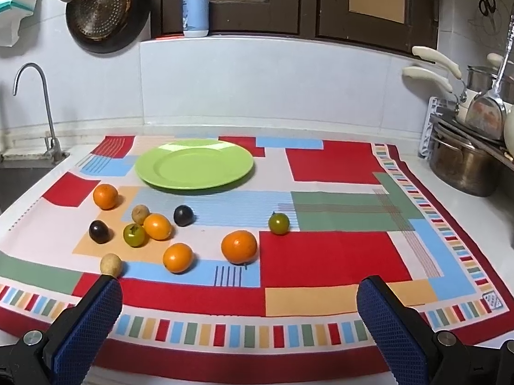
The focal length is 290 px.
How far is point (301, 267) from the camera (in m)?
0.32
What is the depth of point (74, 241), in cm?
33.6
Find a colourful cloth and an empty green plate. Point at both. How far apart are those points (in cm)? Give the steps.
Colourful cloth: at (333, 258), depth ≈ 32.8 cm
Empty green plate: at (195, 165), depth ≈ 53.7 cm
Gap across the image ≈ 23.7 cm
Depth gap = 53.7 − 32.8 = 20.9 cm
Distance = √(gap across the image² + depth gap²) = √(23.7² + 20.9²) = 31.6 cm
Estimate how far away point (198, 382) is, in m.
0.19
